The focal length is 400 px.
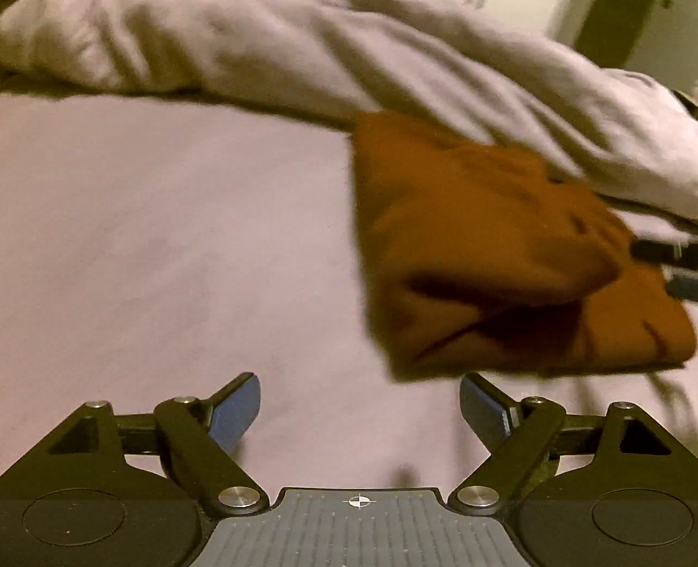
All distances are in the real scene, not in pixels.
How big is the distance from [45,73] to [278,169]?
1.239ft

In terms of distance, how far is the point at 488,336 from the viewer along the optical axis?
0.727ft

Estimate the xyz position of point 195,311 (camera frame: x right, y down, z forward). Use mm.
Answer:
(-87, 16, 217)

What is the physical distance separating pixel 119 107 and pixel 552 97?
1.641ft

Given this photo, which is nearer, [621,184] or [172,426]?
[172,426]

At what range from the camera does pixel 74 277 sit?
8.26 inches

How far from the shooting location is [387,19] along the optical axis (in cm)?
40.3

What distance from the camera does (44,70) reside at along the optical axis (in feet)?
1.162

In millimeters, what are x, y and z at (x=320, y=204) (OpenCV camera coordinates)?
(-23, -62, 313)

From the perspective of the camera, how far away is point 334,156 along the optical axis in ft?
1.214

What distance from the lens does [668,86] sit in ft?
6.151

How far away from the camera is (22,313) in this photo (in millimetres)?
181

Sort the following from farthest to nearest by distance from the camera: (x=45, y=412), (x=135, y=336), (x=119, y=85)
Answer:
1. (x=119, y=85)
2. (x=135, y=336)
3. (x=45, y=412)

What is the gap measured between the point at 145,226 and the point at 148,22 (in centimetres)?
28.6

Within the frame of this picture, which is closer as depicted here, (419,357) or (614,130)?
(419,357)

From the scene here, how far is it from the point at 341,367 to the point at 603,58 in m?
3.882

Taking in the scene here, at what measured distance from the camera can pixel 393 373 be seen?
219mm

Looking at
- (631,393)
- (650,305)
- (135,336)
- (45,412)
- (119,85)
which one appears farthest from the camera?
(119,85)

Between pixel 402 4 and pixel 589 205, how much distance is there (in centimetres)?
32.8

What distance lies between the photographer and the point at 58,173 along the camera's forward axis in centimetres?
27.2

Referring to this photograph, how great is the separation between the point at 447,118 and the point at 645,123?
0.286 m

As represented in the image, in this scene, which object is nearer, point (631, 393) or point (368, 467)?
point (368, 467)

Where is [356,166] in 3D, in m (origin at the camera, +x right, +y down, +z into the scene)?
(0.006, -0.101, 0.341)
